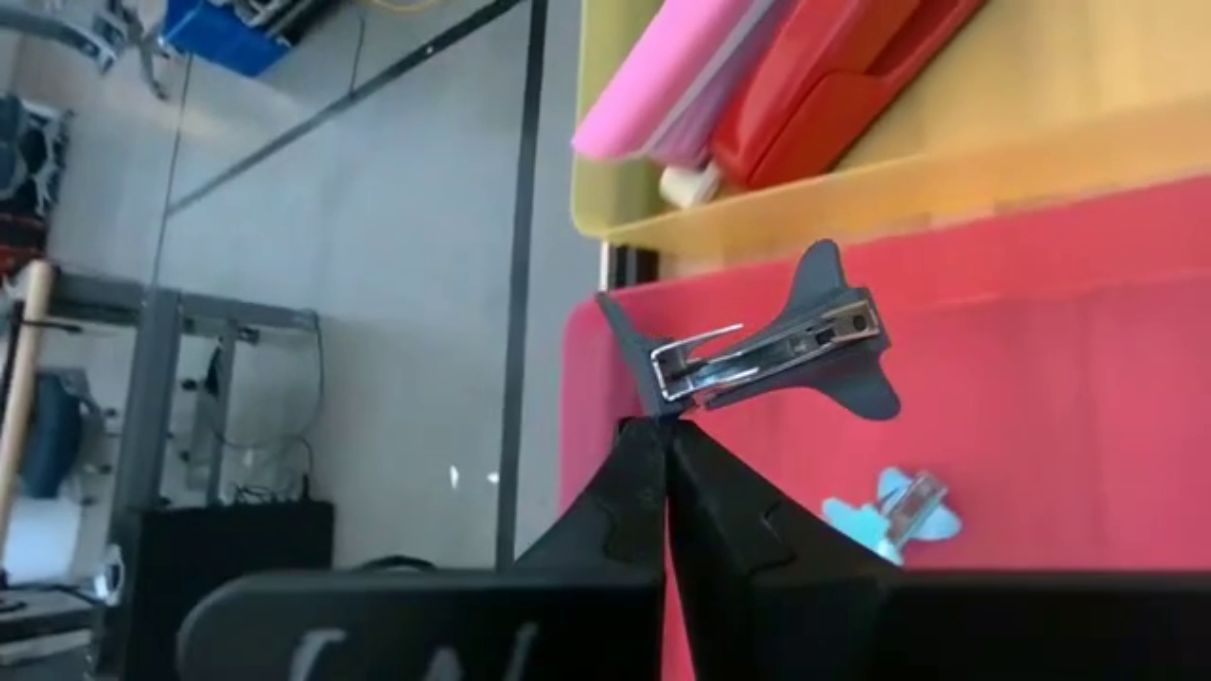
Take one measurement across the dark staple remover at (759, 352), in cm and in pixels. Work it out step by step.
Actual size ≈ 4.7 cm
Opposite edges: (636, 382), (882, 323)
Size in the image = √((882 - 636)² + (382 - 323)²) = 253 px
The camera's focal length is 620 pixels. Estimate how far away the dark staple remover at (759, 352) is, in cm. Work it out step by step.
Depth = focal length · actual size / size in the image = 620 · 4.7 / 253 = 11.5 cm
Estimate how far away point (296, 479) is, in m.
2.344
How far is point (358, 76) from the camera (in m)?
2.567
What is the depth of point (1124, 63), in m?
0.210
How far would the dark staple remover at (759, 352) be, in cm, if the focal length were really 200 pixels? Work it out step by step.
Depth = focal length · actual size / size in the image = 200 · 4.7 / 253 = 3.7 cm
